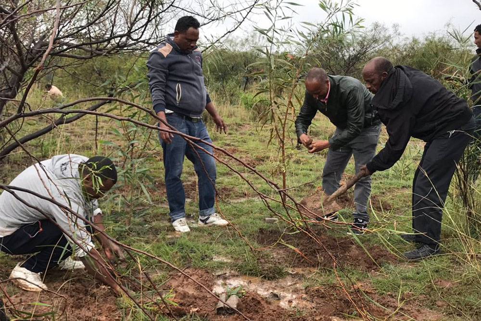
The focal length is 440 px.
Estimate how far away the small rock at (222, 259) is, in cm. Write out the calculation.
Opposite edges: (211, 258), (232, 260)
Actual span ≈ 16.9 cm
Apparent span = √((232 − 211)² + (260 − 258)²) = 21 px
Depth = focal length × actual span / apparent span = 440 × 16.9 / 21 = 354.1 cm
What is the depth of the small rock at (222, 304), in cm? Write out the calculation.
Opposite edges: (222, 293), (220, 313)
Actual span ≈ 13.2 cm
Apparent span = √((222 − 220)² + (313 − 293)²) = 20 px
Depth = focal length × actual span / apparent span = 440 × 13.2 / 20 = 290.4 cm
